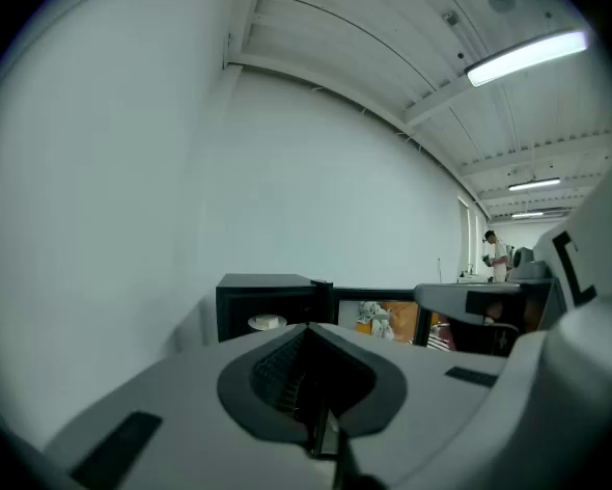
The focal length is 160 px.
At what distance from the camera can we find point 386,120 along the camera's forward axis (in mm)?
1390

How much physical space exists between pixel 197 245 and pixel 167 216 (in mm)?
228

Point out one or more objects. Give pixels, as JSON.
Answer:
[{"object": "person", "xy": [493, 256]}, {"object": "cabinet", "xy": [267, 299]}]

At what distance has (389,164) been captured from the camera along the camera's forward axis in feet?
4.466

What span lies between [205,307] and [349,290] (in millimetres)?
805

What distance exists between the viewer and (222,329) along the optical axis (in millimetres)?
400

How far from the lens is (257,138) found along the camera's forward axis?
2.984ft

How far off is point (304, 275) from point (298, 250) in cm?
17.1

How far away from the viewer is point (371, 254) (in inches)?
48.73

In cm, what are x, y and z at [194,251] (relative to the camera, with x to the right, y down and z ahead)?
(-61.9, 3.5, 76.6)

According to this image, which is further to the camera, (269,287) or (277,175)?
(277,175)

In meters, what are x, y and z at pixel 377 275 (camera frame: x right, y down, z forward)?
(0.611, 0.263, 1.262)

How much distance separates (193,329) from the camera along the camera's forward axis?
742 mm

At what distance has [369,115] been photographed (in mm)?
1299

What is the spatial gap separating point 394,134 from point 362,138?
595 millimetres

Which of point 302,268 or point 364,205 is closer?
point 302,268

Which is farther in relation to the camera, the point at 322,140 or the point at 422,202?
the point at 422,202

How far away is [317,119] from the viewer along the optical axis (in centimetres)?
107.9
